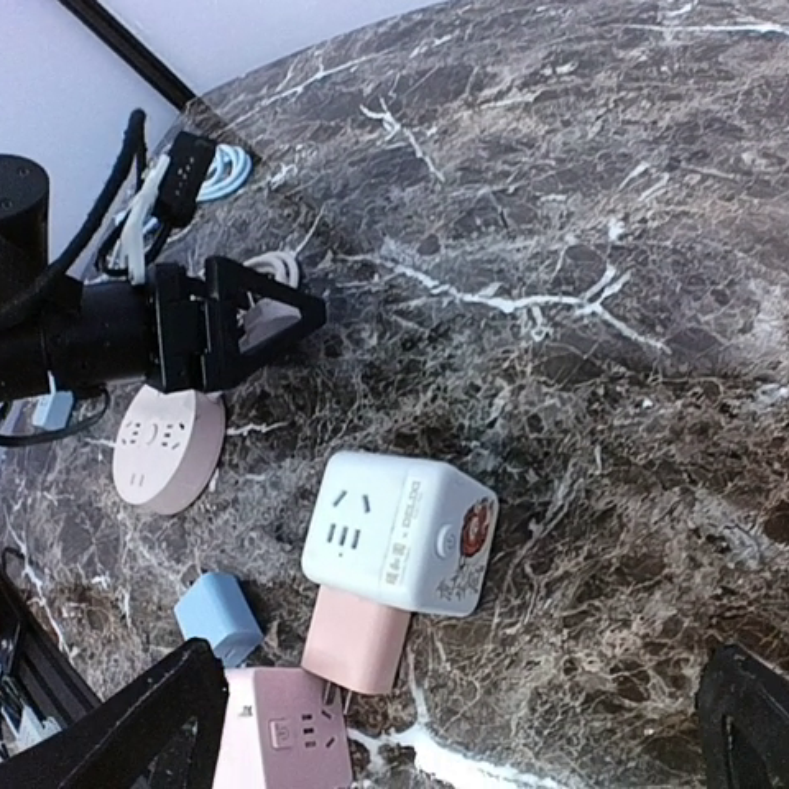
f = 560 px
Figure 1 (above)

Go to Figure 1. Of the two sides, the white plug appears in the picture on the left.
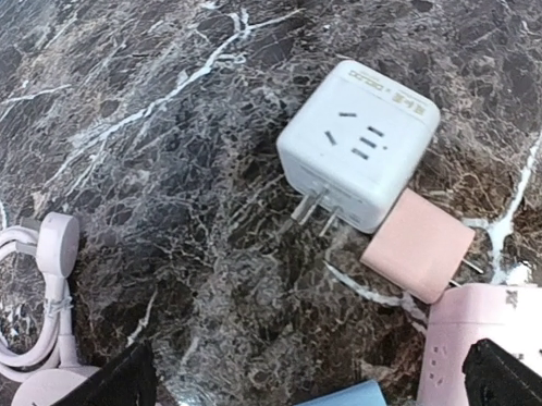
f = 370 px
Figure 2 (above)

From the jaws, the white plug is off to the right as seen in the photo.
